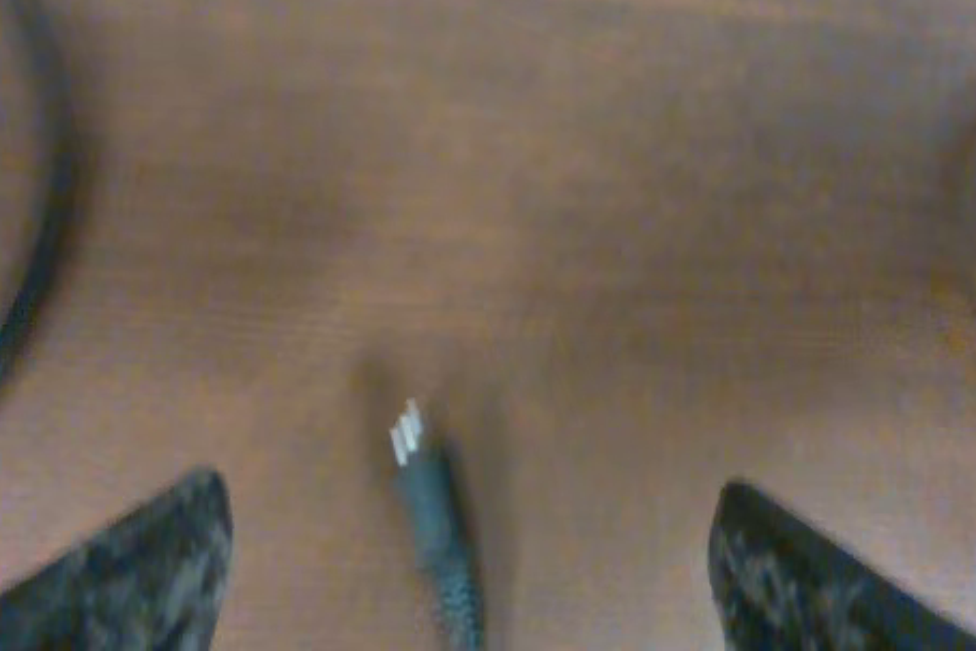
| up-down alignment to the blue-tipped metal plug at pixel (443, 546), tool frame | Down by 3 in. |
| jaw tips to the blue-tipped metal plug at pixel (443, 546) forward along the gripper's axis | 2 in. |
